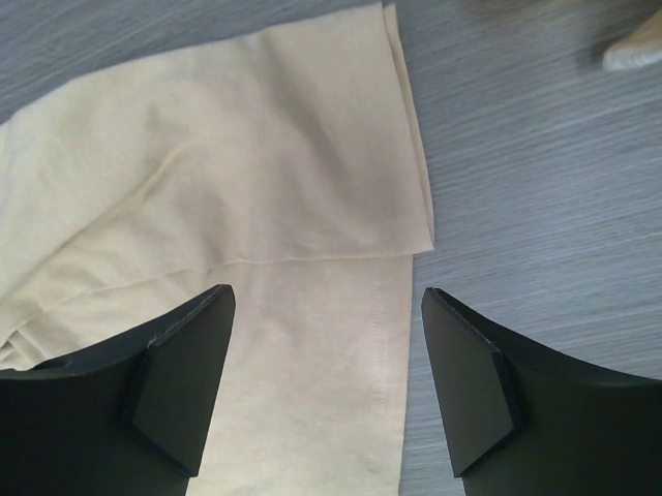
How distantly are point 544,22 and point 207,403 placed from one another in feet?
0.708

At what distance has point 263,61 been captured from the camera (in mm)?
216

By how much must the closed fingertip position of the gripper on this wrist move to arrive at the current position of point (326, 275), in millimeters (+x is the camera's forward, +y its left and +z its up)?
(89, 1, 2)

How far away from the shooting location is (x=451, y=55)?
199 mm

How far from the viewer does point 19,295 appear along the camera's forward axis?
28.6 cm

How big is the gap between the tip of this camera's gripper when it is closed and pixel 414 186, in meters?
0.096

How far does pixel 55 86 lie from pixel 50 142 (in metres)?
0.040

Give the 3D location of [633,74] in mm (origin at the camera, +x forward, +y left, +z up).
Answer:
(186, -140, 80)

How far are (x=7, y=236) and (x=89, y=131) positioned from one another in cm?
9.3

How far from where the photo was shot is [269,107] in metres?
0.222

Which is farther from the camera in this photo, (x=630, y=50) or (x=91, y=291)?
(x=91, y=291)

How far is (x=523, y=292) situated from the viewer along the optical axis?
0.721 feet

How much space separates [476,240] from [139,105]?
0.202m

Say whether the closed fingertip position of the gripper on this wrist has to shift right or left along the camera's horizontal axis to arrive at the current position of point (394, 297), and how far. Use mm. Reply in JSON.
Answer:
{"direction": "right", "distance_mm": 39}

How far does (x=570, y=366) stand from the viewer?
0.249 feet

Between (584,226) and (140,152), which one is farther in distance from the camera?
(140,152)

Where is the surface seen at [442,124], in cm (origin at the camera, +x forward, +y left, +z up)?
(20.7, -5.6, 6.3)

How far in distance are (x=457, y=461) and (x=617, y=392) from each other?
7.2cm

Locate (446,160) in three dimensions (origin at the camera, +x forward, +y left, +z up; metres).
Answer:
(0.211, -0.059, 0.045)

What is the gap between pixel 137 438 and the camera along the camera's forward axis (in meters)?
0.079

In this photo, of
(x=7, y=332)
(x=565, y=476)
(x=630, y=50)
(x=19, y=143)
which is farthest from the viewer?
(x=7, y=332)

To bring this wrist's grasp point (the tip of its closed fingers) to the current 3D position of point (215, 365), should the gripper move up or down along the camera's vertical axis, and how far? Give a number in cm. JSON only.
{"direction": "down", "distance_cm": 2.0}

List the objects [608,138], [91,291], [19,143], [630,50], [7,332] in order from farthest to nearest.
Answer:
[7,332], [91,291], [19,143], [608,138], [630,50]

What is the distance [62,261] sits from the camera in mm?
271

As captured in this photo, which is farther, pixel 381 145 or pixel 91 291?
pixel 91 291

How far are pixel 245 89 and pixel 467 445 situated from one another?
0.200 m

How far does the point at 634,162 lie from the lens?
195 mm
